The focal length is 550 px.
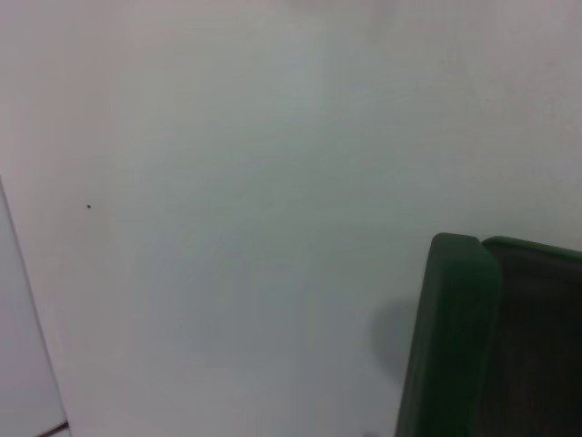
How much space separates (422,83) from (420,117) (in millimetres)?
15

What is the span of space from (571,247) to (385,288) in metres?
0.080

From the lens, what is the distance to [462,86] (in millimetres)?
239

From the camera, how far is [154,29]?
314 millimetres

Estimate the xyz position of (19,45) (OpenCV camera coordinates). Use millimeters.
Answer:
(-173, -115, 364)

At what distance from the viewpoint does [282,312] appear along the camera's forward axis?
289 mm

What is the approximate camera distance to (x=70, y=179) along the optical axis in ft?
1.152

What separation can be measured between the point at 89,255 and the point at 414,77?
0.223m

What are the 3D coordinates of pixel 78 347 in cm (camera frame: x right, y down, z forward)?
(-13.2, 8.1, 35.8)

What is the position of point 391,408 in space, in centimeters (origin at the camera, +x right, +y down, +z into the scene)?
(5.1, 8.9, 26.6)

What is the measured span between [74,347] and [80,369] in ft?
0.048

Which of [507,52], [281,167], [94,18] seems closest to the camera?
[507,52]

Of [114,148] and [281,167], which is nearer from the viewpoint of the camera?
[281,167]

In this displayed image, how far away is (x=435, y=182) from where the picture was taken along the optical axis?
0.247m

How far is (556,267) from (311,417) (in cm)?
14.1

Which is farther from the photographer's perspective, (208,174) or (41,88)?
(41,88)

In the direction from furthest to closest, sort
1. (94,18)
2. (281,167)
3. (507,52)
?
(94,18), (281,167), (507,52)

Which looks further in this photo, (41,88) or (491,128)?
(41,88)

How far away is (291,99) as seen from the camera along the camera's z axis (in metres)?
0.277

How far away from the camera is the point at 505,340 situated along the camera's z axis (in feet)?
0.769

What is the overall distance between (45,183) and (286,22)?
0.193 m

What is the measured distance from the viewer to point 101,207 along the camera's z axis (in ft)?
1.119

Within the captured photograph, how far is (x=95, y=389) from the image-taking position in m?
0.354
